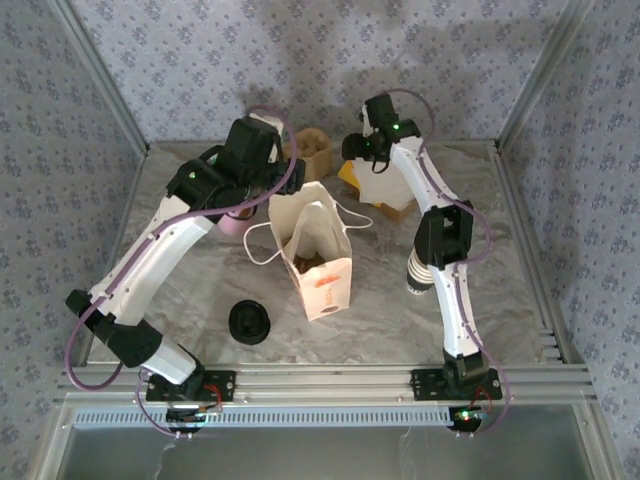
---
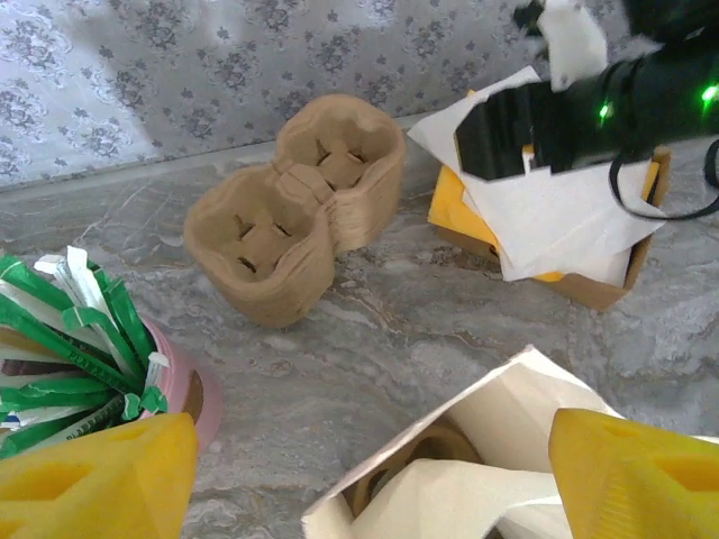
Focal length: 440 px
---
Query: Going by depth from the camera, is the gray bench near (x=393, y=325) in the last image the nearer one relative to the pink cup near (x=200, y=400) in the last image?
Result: No.
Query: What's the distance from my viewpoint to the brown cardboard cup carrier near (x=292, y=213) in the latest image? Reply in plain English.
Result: About 38.7 centimetres from the camera.
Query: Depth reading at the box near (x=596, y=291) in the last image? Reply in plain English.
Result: About 45.2 centimetres from the camera.
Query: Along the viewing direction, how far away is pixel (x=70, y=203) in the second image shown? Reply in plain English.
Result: Depth: 52.7 centimetres.
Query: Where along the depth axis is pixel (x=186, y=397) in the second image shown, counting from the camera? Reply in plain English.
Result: Somewhere near 33.1 centimetres.
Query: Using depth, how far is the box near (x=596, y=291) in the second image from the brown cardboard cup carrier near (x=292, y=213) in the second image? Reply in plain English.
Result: Straight line: 31.7 centimetres.
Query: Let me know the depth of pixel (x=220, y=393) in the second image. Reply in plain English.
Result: It's 42.8 centimetres away.
